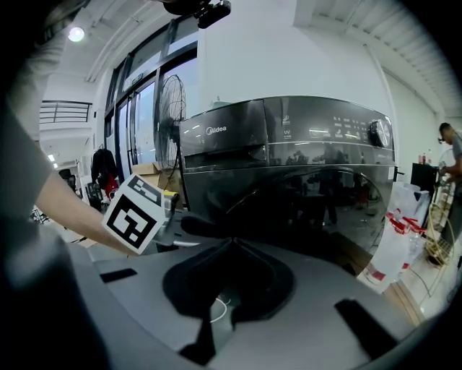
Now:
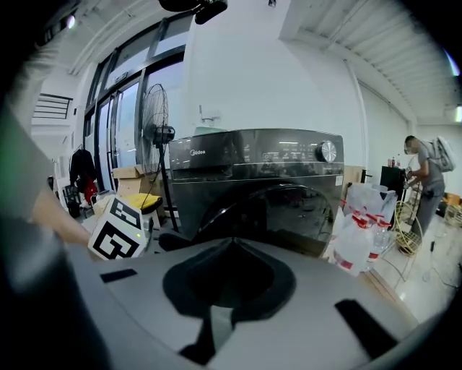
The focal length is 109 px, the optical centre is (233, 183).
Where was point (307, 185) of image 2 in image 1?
[359, 176]
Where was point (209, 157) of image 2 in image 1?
[231, 135]
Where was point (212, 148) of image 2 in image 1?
[234, 123]
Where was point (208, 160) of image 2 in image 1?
[229, 141]
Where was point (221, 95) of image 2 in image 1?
[240, 84]
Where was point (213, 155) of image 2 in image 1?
[235, 133]
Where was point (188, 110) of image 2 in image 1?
[206, 102]
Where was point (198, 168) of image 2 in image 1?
[217, 151]
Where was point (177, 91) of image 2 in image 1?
[193, 85]
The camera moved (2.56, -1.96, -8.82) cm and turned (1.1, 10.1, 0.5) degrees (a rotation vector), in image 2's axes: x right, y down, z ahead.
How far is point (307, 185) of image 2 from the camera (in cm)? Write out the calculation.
Match in image 1: (359, 176)
Lens distortion: too large to triangulate
Estimated depth ≈ 29.2 cm
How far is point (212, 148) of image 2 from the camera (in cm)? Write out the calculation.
Match in image 1: (234, 123)
Lens distortion: too large to triangulate
Estimated depth ≈ 29.1 cm
